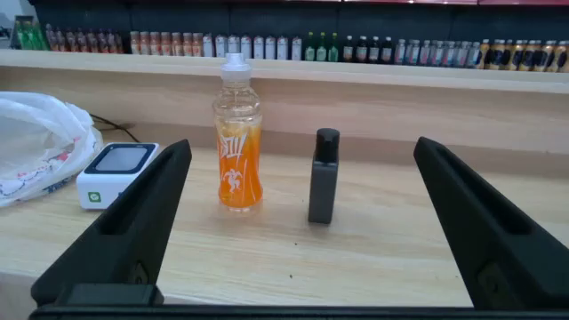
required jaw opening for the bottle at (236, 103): 2.3 in
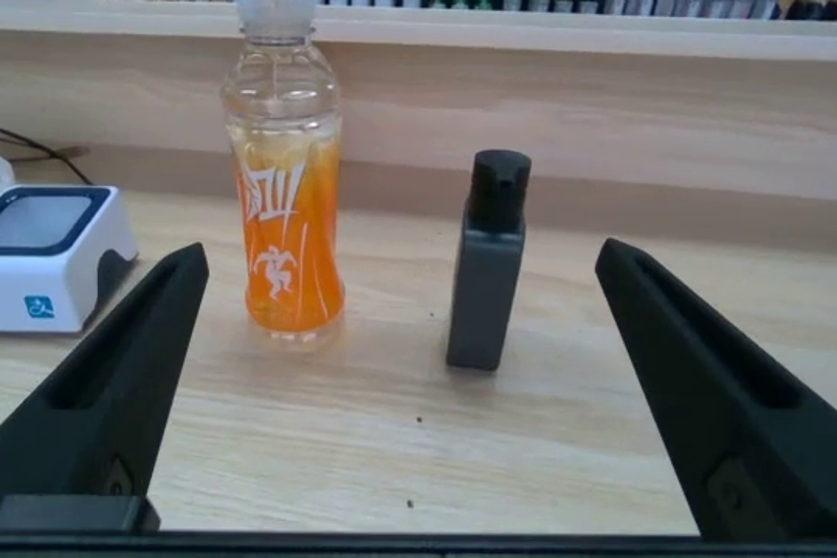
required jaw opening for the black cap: 1.0 in
